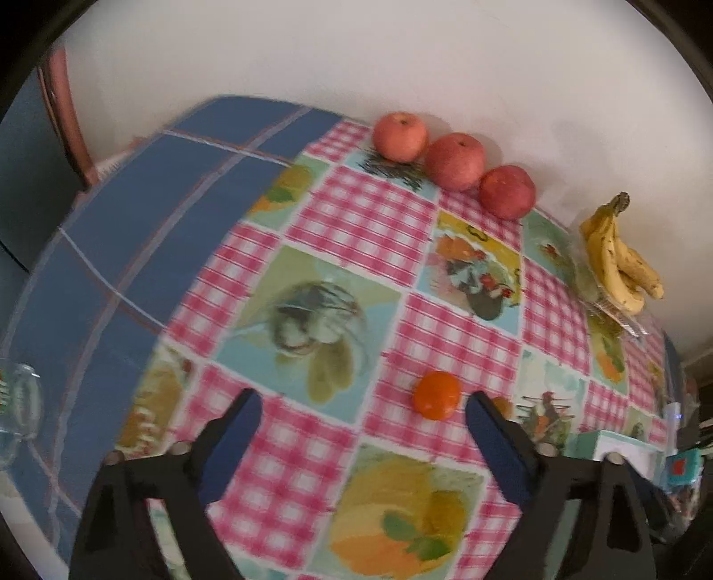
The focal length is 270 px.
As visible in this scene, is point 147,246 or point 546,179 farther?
point 546,179

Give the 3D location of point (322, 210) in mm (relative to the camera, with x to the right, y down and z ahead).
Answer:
(-37, -99, 248)

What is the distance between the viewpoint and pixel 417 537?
0.501 ft

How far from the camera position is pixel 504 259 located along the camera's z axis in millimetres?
271

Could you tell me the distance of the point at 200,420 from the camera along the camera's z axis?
160 mm

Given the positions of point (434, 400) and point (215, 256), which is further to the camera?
point (215, 256)

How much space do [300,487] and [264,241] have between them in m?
0.200

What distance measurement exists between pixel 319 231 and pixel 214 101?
39.1 cm

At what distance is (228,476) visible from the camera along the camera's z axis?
65 mm

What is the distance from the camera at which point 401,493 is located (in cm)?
16.7

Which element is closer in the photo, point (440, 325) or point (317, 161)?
point (440, 325)

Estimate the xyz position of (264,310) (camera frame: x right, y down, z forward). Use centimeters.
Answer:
(-7.4, -0.3, 20.2)

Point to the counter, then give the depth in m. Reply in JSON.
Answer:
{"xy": [356, 214], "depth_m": 0.252}

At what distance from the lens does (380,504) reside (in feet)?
0.528

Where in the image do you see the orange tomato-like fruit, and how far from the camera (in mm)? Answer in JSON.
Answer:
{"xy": [436, 395], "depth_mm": 174}

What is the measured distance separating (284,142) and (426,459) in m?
0.373

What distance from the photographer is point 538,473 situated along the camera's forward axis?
52mm

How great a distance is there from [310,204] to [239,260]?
3.50 inches

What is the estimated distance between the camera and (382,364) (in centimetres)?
20.3
